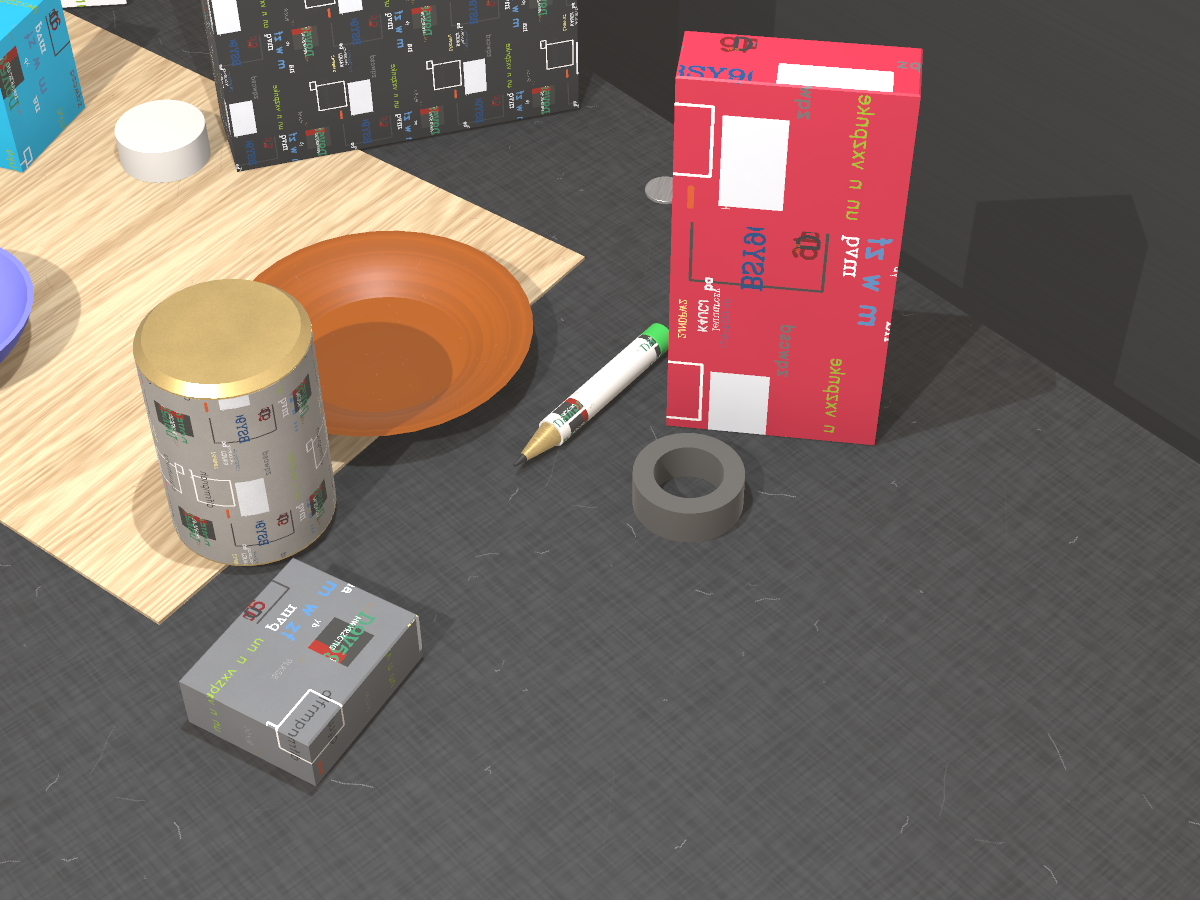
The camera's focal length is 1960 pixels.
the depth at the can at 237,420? Depth: 80.0 centimetres.
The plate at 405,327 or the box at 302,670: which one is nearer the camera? Closer: the box
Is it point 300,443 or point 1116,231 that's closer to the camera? I'd say point 300,443.
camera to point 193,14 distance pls The camera is 118.5 centimetres from point 193,14.
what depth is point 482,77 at Close to 107.6 centimetres.
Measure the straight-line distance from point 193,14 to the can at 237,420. approx 47.0 centimetres
